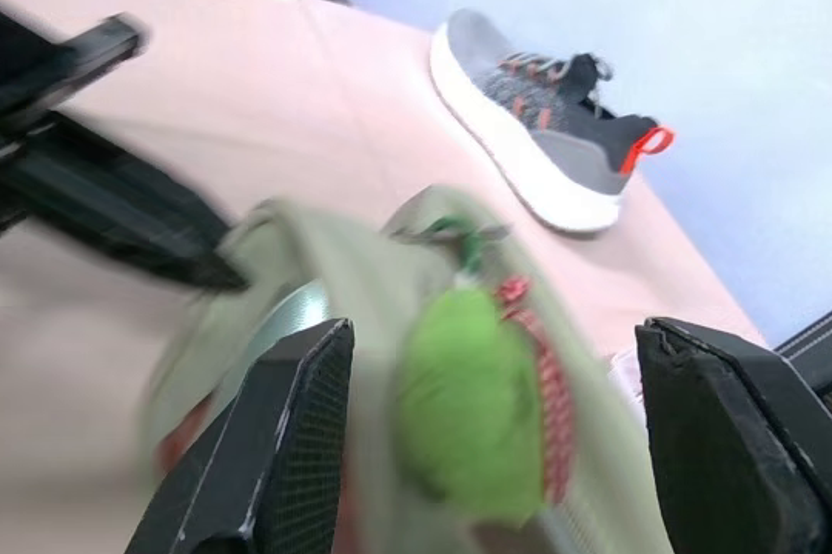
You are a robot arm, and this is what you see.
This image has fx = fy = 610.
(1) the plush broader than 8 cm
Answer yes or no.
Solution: No
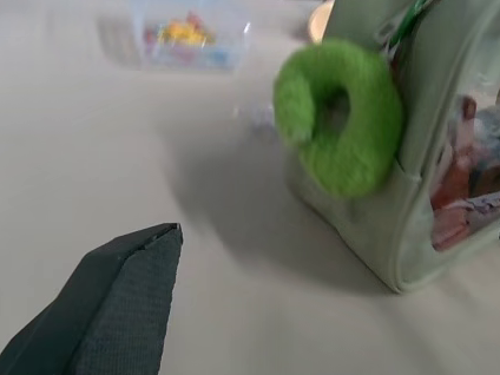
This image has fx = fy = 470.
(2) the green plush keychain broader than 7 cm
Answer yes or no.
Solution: No
